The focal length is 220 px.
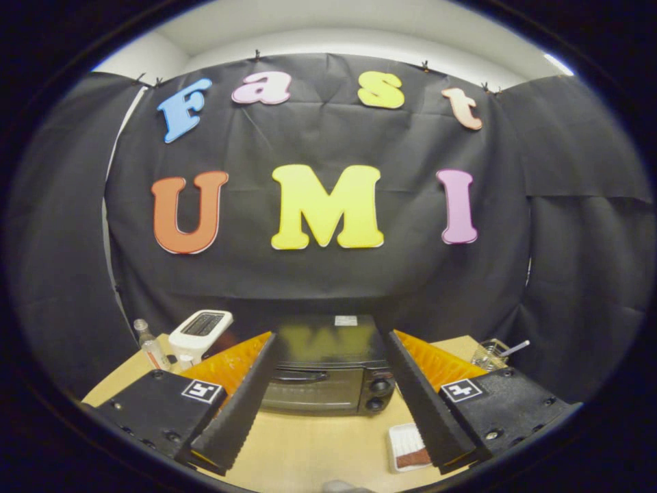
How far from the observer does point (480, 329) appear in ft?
2.292

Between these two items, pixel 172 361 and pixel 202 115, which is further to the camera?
pixel 202 115

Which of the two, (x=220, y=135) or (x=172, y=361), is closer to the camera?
(x=172, y=361)

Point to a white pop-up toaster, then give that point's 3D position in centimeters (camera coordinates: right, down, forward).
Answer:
[200,333], at (-30.9, 23.7, 42.0)

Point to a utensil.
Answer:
(495, 352)

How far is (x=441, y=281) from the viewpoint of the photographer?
2.244ft

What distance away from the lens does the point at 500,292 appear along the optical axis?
691 mm

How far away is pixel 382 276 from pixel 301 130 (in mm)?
627

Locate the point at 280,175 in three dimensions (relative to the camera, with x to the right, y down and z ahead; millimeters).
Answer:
(-156, -262, 665)

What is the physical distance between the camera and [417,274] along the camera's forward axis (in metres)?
0.673

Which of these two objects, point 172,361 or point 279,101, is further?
point 279,101

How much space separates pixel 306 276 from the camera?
2.192 feet

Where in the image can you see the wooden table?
(300, 446)

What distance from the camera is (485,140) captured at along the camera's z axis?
633 mm

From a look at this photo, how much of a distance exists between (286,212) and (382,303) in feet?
1.472

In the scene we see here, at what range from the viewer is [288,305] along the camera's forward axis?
655 mm

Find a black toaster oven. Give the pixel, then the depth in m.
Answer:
(328, 366), 0.297 m

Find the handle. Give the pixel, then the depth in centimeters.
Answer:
(300, 376), 28.4 centimeters

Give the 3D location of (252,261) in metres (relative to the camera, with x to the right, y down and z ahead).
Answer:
(-0.235, 0.054, 0.655)

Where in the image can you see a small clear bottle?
(150, 348)

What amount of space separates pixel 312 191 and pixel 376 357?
1.836 feet

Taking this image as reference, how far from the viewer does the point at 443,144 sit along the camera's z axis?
0.654 m

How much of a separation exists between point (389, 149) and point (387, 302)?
593mm
